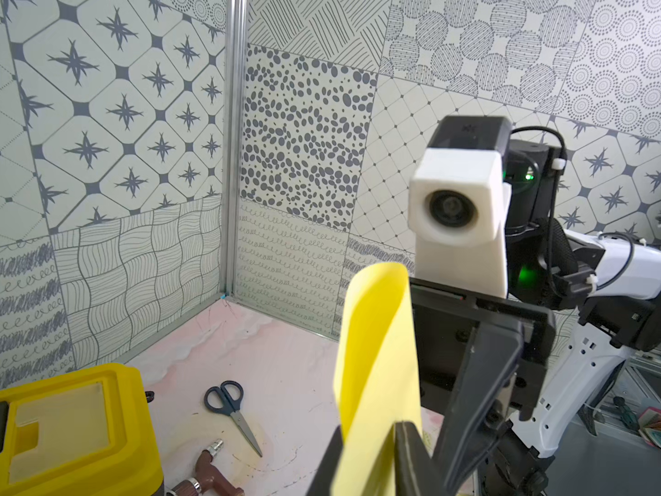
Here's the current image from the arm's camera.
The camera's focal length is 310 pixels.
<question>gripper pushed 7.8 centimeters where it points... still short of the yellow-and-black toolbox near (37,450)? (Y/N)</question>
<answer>Y</answer>
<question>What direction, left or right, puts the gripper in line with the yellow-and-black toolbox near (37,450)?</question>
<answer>left</answer>
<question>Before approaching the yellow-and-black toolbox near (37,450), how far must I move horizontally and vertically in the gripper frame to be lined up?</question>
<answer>left 32.6 centimeters, then down 19.4 centimeters</answer>
